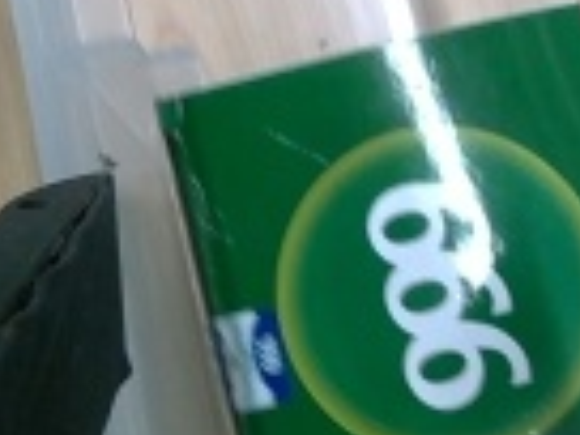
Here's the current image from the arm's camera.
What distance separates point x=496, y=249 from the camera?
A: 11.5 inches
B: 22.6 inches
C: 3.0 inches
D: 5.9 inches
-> D
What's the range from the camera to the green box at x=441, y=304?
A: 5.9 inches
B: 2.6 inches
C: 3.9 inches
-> A
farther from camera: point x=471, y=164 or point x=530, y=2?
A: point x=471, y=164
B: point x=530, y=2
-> B
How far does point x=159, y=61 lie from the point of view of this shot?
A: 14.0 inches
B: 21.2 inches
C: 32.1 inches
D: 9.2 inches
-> D
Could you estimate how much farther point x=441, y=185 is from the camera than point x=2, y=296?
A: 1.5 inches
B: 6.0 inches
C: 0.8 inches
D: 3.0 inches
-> D
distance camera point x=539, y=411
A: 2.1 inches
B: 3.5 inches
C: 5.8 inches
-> C
